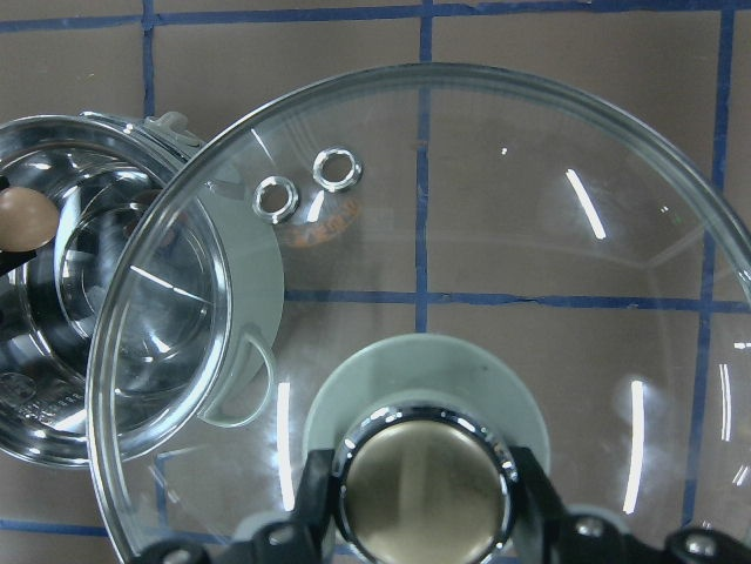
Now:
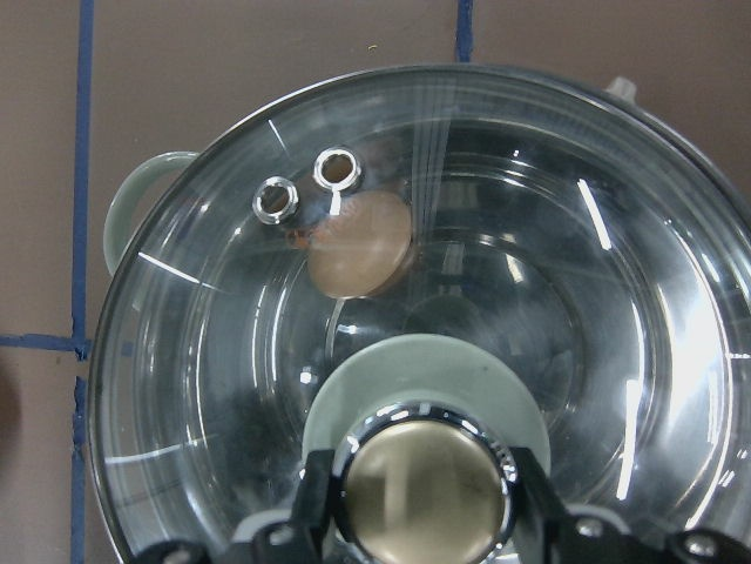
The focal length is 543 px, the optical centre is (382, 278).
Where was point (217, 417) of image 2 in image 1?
out of view
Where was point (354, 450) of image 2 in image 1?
moved
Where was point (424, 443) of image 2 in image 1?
moved
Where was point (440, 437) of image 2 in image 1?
moved
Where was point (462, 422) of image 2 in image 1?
moved
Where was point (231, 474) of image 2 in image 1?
out of view
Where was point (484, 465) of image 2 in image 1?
moved
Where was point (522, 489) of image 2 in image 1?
on the gripper
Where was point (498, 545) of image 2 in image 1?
moved
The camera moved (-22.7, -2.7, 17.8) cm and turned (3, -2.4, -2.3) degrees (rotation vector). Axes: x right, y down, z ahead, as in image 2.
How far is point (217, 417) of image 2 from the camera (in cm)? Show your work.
Same point in image 1: out of view, so can't triangulate
Estimated depth ~ 22.4 cm
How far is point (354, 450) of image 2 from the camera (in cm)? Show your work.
Same point in image 1: it moved, so can't triangulate
Estimated depth ~ 13.2 cm
